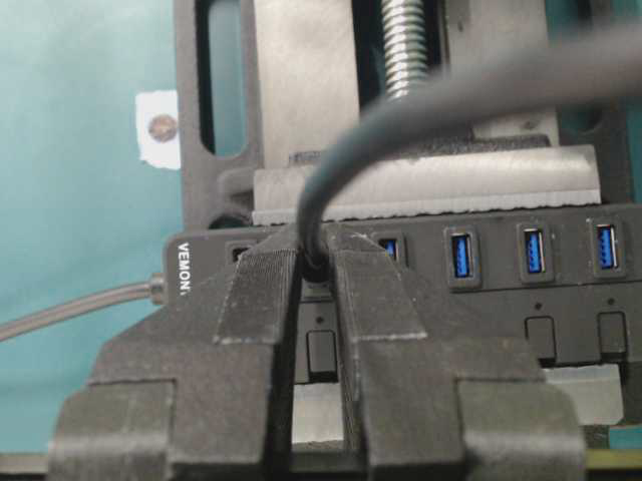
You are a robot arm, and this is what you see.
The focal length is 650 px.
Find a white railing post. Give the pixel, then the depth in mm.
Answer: no white railing post in this image
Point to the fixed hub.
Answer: <573, 291>
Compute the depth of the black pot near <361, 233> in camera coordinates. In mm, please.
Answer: black pot not found
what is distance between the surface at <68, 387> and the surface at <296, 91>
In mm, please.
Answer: 136
